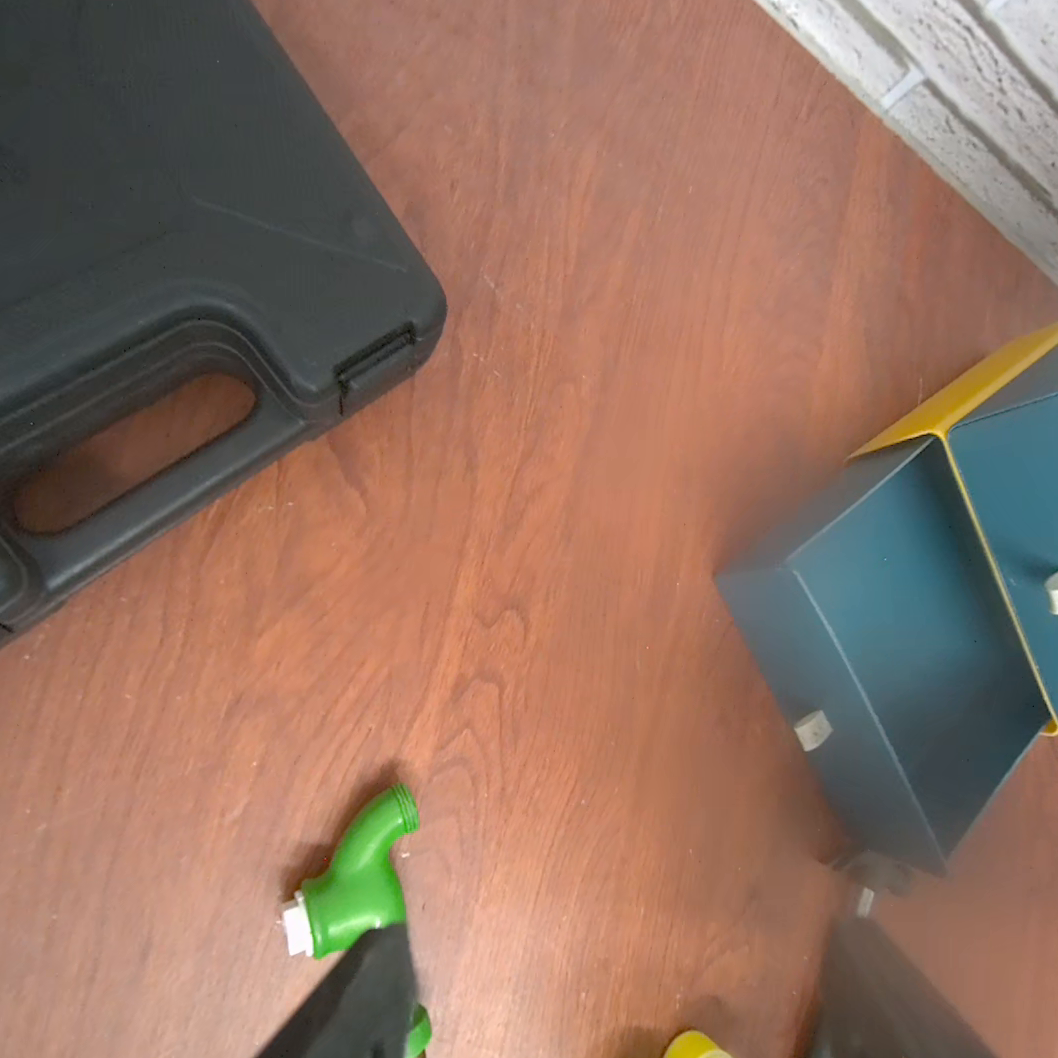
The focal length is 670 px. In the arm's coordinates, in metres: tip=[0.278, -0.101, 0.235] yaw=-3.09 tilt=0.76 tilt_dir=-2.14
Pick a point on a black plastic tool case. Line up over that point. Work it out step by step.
Black plastic tool case: pixel (28, 197)
Going straight down, the gripper lands at: (374, 747)
Gap right in the picture ≈ -0.115 m
Gap up in the picture ≈ 0.165 m
Picture right, in the arm's axes = (cos(yaw), sin(yaw)) = (cos(-3.09), sin(-3.09)) = (-0.999, -0.052)
Picture up, in the arm's axes = (-sin(yaw), cos(yaw)) = (0.052, -0.999)
Move = gap right × picture right + gap up × picture up = -0.115 × (-0.999, -0.052) + 0.165 × (0.052, -0.999) = (0.123, -0.159) m
Target = tip + move = (0.278, -0.101) + (0.123, -0.159) = (0.401, -0.260) m
Distance to move = √(0.123² + (-0.159)²) = 0.201 m
Lined up before the move (within 0.02 m)? 0.201 ≥ 0.02, so no
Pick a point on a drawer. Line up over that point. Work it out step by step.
Drawer: pixel (1034, 463)
Going straight down, the gripper lands at: (374, 747)
Gap right in the picture ≈ 0.280 m
Gap up in the picture ≈ 0.123 m
Picture right, in the arm's axes = (cos(yaw), sin(yaw)) = (cos(-3.09), sin(-3.09)) = (-0.999, -0.052)
Picture up, in the arm's axes = (-sin(yaw), cos(yaw)) = (0.052, -0.999)
Move = gap right × picture right + gap up × picture up = 0.280 × (-0.999, -0.052) + 0.123 × (0.052, -0.999) = (-0.273, -0.137) m
Target = tip + move = (0.278, -0.101) + (-0.273, -0.137) = (0.005, -0.238) m
Distance to move = √((-0.273)² + (-0.137)²) = 0.305 m
Lined up before the move (within 0.02 m)? 0.305 ≥ 0.02, so no
